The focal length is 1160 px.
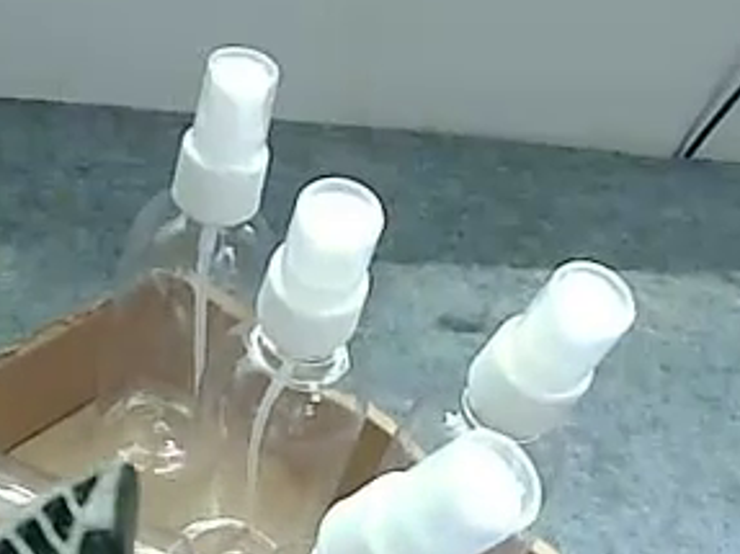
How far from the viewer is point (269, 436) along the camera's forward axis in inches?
11.57

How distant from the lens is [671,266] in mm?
524

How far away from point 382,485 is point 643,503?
0.229m

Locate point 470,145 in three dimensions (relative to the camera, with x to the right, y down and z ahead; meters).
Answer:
(0.047, -0.062, 0.556)

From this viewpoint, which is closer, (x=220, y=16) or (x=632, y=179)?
(x=220, y=16)

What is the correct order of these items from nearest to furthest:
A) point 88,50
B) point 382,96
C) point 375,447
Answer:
point 375,447 → point 88,50 → point 382,96

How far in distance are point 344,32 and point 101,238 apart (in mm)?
146

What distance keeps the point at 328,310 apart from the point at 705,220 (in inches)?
14.06

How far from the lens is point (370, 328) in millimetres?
438

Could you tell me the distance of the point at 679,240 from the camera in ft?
1.782

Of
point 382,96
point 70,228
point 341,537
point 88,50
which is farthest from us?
point 382,96

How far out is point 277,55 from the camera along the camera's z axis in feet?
1.653

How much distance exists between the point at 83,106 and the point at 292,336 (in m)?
0.277

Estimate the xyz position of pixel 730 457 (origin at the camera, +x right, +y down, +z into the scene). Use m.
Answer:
(0.130, 0.066, 0.441)

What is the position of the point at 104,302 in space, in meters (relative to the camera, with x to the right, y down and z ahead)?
(-0.081, 0.008, 0.349)

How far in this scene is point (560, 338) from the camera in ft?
0.774

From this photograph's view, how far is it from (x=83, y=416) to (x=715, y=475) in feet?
0.738

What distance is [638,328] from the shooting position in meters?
0.484

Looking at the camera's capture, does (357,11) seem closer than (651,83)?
Yes

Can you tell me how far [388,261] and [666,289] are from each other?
0.125 metres

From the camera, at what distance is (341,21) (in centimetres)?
50.0

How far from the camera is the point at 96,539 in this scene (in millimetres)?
108
